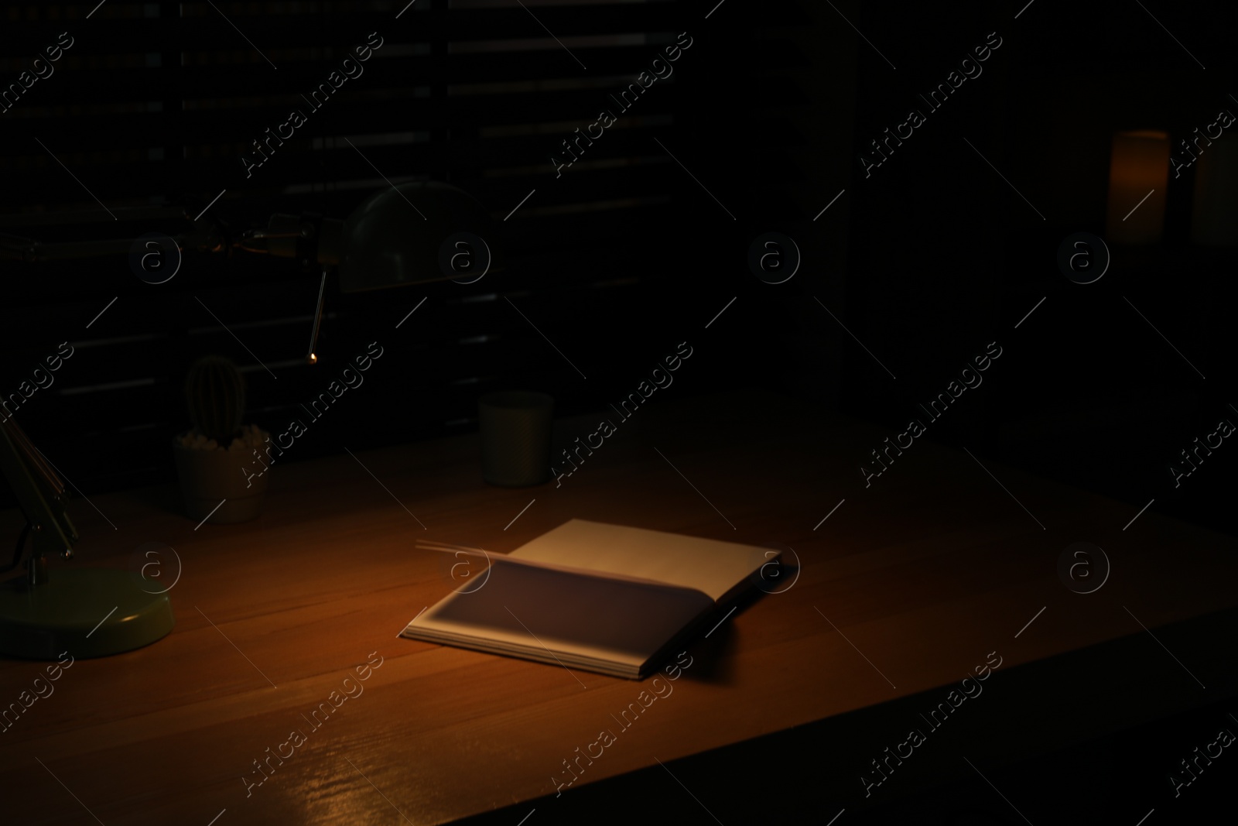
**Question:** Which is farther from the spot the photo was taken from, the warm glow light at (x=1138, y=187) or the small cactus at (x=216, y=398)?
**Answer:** warm glow light

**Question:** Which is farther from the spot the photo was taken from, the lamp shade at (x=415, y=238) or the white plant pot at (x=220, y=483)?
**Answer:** white plant pot

